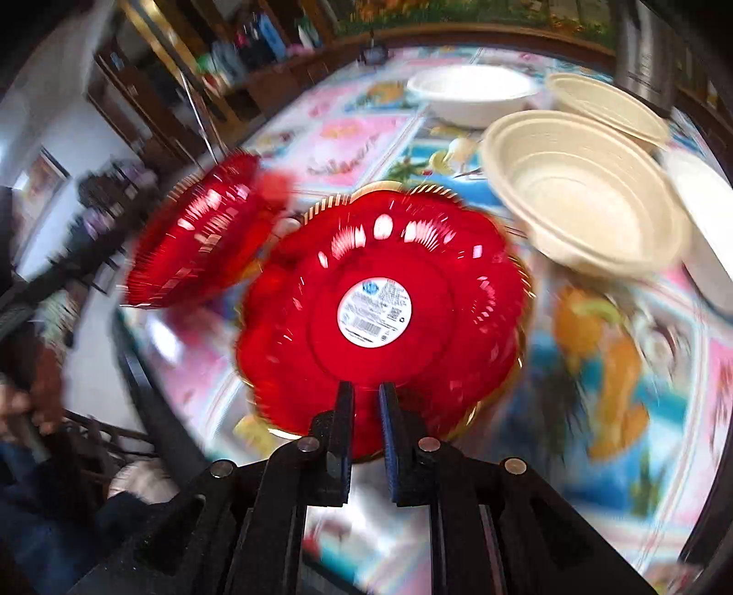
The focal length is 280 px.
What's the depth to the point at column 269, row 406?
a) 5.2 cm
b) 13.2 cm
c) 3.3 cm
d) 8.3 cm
b)
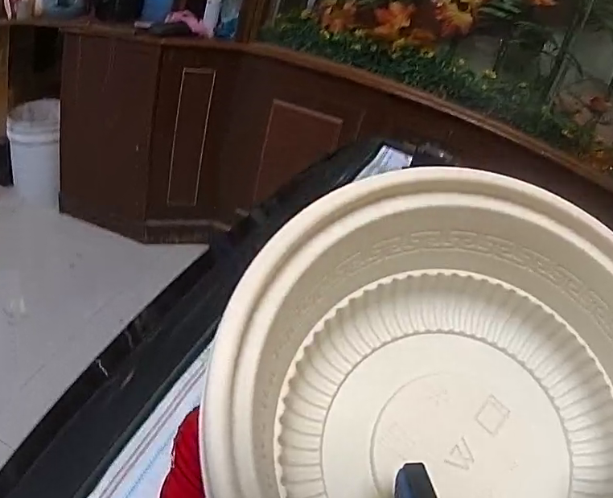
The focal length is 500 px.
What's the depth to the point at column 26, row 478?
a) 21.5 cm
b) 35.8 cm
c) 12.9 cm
a)
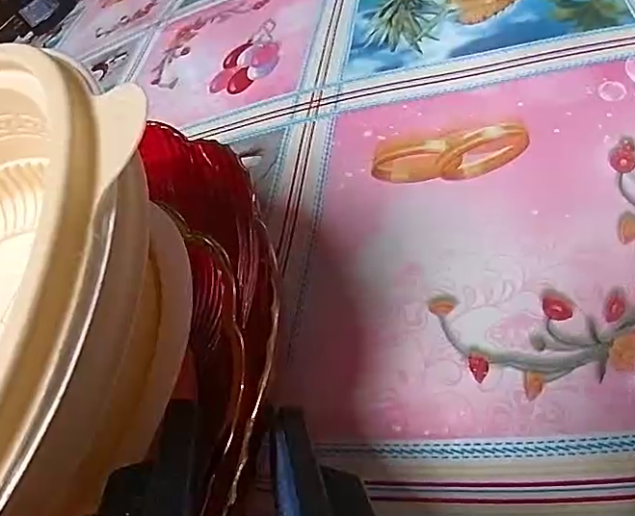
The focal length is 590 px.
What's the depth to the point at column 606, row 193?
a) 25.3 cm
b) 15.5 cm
b)
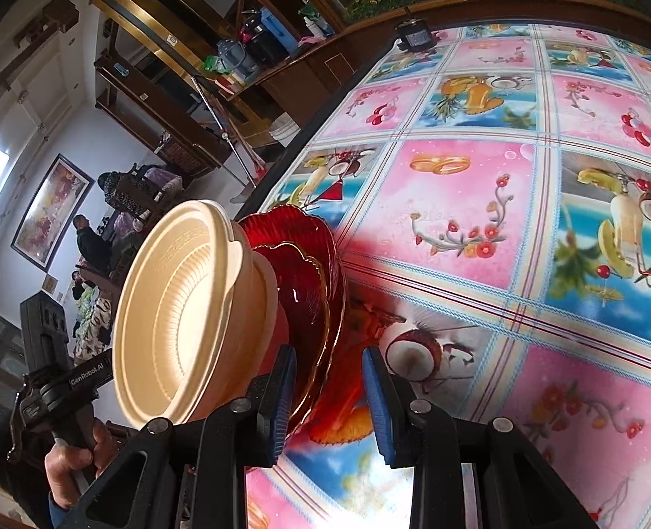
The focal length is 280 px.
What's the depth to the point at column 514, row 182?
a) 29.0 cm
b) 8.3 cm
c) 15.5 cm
c)
